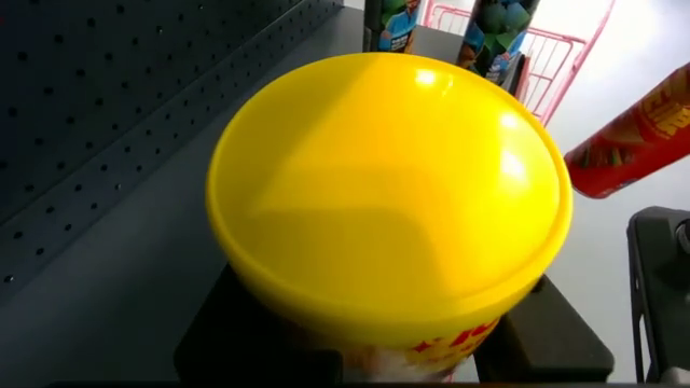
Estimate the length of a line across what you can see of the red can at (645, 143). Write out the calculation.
Actual size ~ 6.3 cm
Edge pixels: (622, 113), (663, 166)
Size in the image = sqrt((663 - 622)**2 + (166 - 113)**2) = 67 px
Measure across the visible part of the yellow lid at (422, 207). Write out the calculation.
Actual size ~ 6.7 cm
Edge pixels: (214, 155), (562, 242)
Size in the image = sqrt((562 - 214)**2 + (242 - 155)**2) = 359 px
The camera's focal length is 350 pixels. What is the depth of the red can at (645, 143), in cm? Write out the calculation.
Depth = focal length * actual size / size in the image = 350 * 6.3 / 67 = 32.9 cm
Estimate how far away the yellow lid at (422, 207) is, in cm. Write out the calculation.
Depth = focal length * actual size / size in the image = 350 * 6.7 / 359 = 6.5 cm
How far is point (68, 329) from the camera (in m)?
0.254
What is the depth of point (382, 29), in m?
0.419
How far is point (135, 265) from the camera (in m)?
0.288
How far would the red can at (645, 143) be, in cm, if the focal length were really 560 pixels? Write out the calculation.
Depth = focal length * actual size / size in the image = 560 * 6.3 / 67 = 52.7 cm
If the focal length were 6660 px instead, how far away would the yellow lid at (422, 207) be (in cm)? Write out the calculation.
Depth = focal length * actual size / size in the image = 6660 * 6.7 / 359 = 124.3 cm
